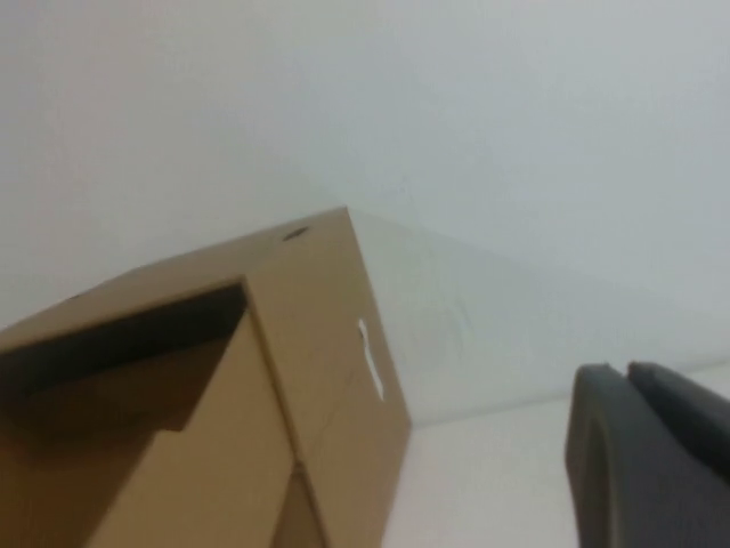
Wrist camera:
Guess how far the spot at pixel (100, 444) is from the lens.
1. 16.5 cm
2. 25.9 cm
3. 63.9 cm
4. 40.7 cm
3. 63.9 cm
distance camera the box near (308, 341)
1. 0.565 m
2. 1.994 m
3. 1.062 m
1. 0.565 m
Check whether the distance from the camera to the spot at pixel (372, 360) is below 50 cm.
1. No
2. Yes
1. No
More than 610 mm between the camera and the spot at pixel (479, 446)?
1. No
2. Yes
2. Yes
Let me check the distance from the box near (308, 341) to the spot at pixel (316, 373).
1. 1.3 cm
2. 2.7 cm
2. 2.7 cm
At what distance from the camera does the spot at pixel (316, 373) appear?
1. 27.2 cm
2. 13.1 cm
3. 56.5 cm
3. 56.5 cm
